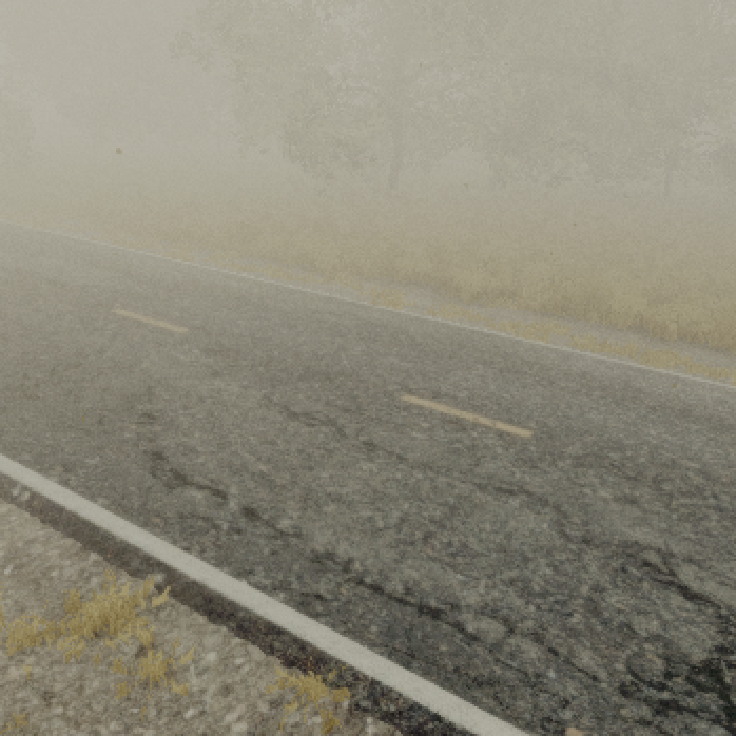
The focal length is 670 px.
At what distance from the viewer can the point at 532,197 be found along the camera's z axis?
28730 millimetres

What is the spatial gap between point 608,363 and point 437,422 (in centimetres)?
384

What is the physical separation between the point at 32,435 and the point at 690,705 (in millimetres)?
5848

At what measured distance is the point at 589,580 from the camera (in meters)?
5.27

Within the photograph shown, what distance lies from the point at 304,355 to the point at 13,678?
5.51 meters

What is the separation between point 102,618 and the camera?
4.53 meters

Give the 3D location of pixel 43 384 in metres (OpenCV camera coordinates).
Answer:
(-3.78, 0.19, 7.54)

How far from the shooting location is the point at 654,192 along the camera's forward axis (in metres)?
33.0

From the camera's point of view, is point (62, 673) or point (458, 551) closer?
point (62, 673)

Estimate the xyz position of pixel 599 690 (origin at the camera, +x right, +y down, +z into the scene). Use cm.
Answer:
(138, 194, 436)

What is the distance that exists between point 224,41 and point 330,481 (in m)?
19.2

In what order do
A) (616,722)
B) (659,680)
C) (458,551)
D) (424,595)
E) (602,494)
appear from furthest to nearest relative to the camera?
1. (602,494)
2. (458,551)
3. (424,595)
4. (659,680)
5. (616,722)

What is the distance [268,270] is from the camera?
14.3 metres

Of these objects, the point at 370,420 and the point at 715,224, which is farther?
the point at 715,224

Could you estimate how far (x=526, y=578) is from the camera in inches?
206

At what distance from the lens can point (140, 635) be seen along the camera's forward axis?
4.44m

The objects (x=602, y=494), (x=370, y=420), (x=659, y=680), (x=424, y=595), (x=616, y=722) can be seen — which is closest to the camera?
(x=616, y=722)

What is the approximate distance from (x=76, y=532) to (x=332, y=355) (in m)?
4.48

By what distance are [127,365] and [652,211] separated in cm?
2422

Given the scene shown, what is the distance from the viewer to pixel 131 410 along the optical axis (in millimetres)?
7141

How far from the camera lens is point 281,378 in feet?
27.0

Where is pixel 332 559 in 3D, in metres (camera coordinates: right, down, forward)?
(-0.29, 1.45, 5.22)
